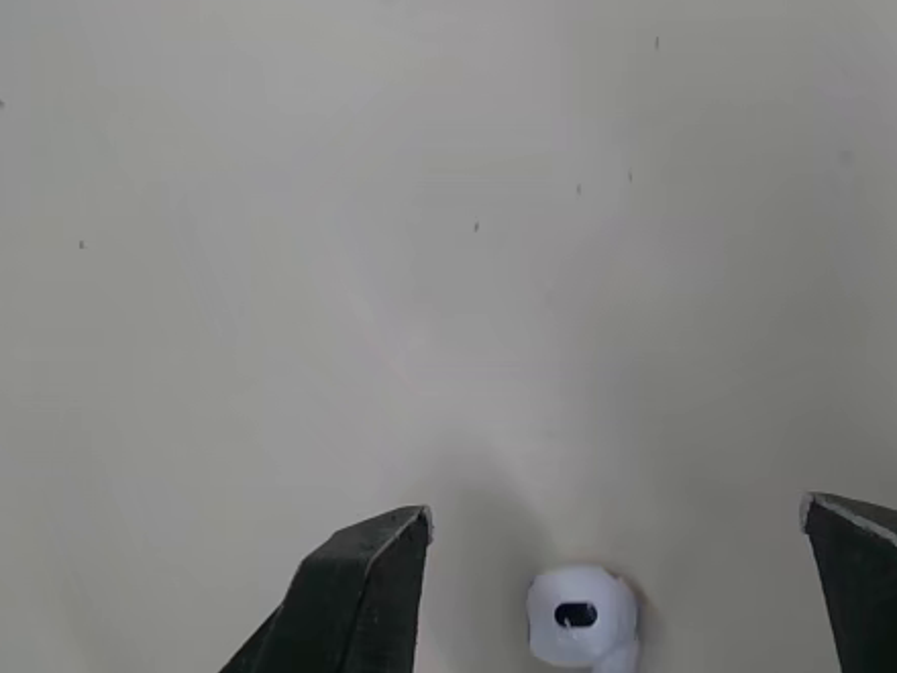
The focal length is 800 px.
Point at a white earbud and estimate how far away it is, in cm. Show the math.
Location: (582, 608)
Opposite edges: (550, 662), (637, 658)
Size in pixels = sqrt((637 - 550)^2 + (662 - 658)^2) = 87 px
Physical size ≈ 1.4 cm
Distance from the camera = focal length * physical size / size in pixels = 800 * 1.4 / 87 = 12.9 cm
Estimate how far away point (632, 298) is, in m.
0.124
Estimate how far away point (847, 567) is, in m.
0.090
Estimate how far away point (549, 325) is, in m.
0.125
